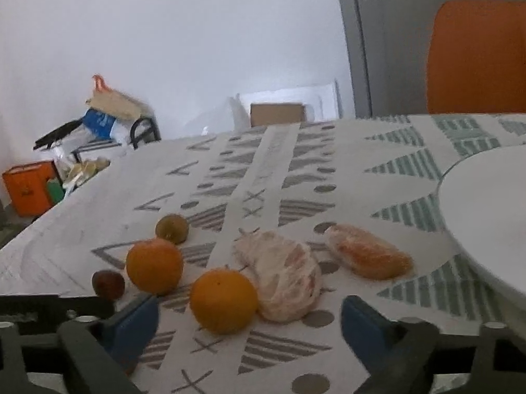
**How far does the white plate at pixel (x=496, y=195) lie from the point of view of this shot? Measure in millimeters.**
249

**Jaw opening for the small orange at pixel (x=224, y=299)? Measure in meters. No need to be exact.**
0.04

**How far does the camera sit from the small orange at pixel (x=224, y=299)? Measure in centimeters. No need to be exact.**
21

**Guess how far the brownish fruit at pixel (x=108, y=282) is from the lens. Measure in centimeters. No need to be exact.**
27

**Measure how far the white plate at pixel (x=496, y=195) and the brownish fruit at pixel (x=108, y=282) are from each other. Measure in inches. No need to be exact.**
12

